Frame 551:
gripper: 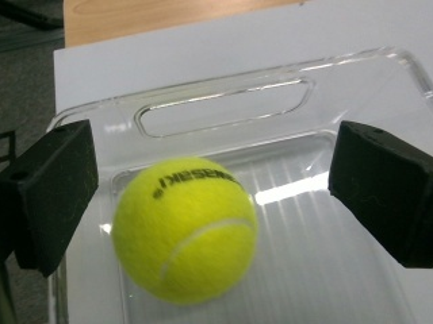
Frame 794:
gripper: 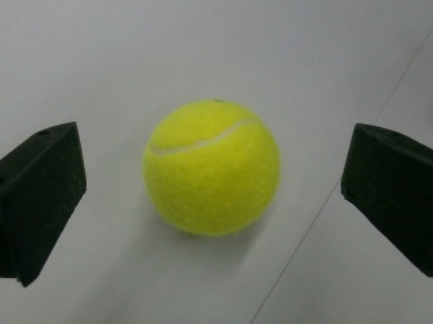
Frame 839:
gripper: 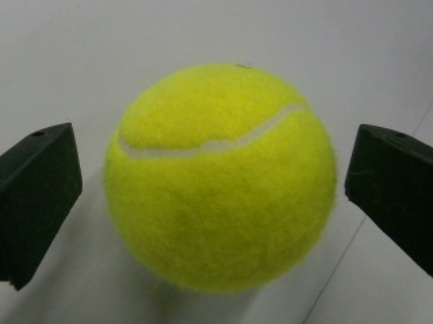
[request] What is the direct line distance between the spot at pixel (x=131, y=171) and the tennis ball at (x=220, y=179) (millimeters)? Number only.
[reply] 22
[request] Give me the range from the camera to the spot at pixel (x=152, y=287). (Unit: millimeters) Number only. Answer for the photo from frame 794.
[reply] 150
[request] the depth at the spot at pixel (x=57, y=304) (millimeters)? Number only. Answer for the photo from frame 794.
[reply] 139
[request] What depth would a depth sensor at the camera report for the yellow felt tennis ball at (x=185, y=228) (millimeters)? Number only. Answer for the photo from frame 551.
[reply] 115
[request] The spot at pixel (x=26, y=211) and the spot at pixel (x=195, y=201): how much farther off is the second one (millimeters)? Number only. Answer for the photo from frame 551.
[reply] 55
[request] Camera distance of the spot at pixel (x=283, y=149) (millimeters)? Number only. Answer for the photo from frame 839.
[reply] 65
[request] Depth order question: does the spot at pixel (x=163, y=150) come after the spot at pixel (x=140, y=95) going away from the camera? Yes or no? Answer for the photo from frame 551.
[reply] yes
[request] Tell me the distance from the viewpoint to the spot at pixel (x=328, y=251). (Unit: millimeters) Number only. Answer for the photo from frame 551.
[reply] 172
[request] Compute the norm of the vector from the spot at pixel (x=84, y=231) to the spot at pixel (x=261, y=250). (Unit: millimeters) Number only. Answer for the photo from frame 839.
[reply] 73
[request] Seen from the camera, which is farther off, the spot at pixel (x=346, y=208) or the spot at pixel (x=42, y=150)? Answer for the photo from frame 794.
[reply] spot at pixel (x=346, y=208)
